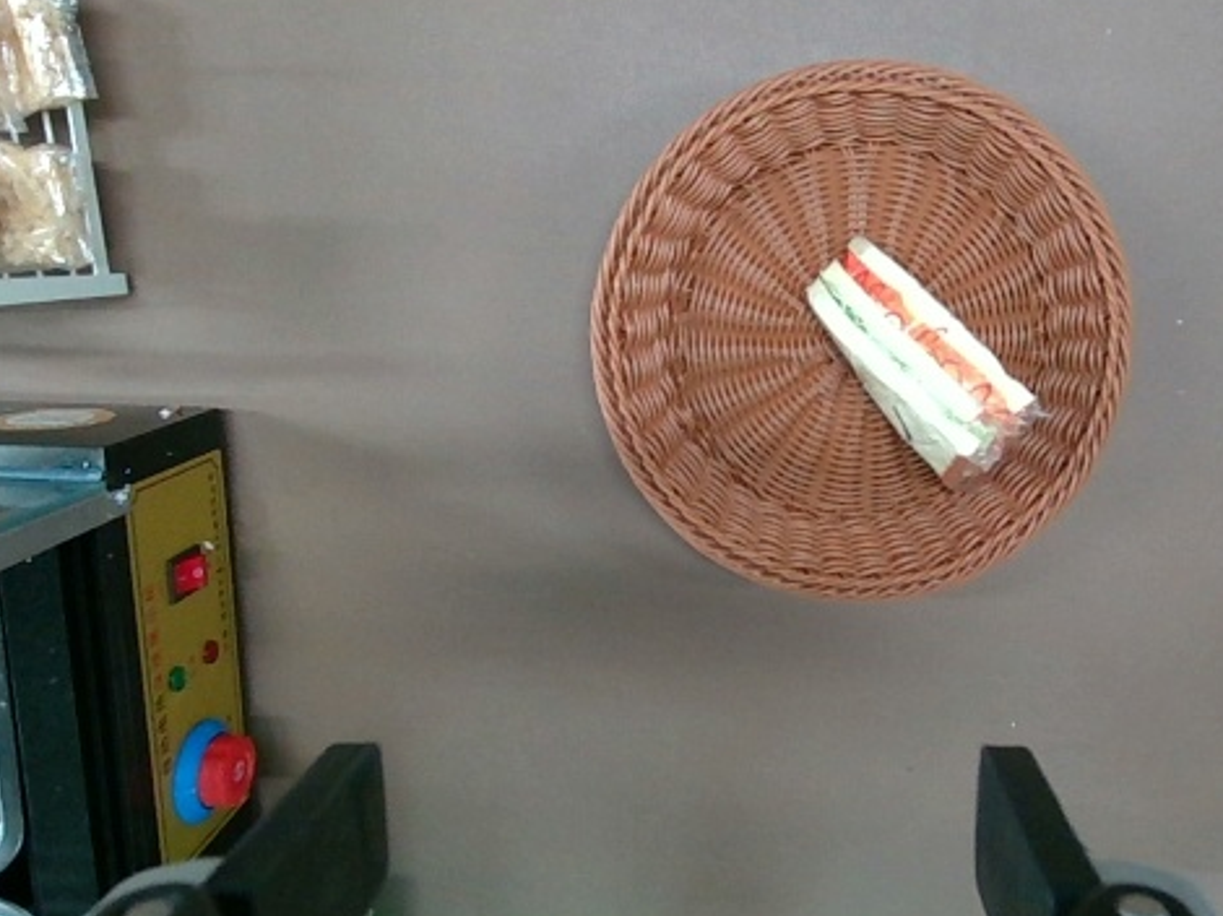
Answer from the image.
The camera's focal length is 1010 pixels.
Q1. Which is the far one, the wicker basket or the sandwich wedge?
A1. The wicker basket is more distant.

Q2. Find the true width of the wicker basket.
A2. My estimate is 29.2 cm.

